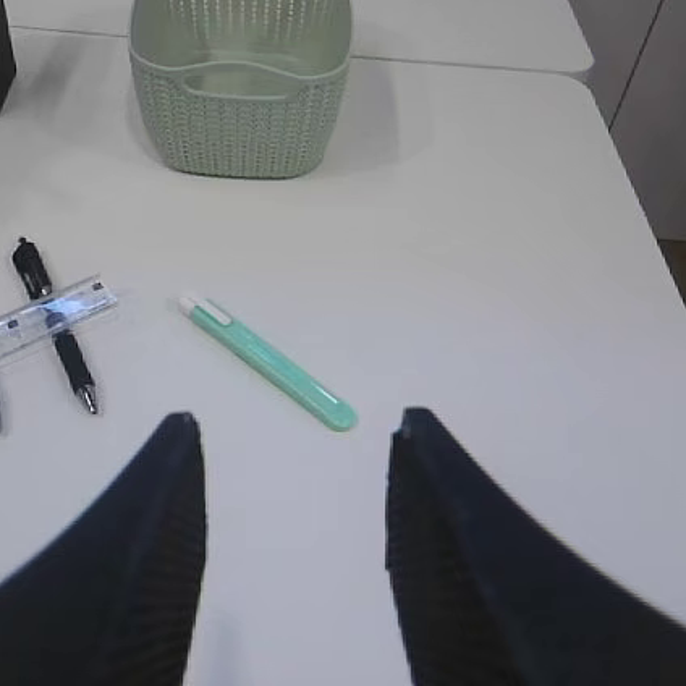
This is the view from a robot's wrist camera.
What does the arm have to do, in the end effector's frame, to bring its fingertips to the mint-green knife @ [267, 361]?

0.009 meters left; 0.159 meters down; 0.283 meters forward

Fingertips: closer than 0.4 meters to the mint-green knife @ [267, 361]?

yes

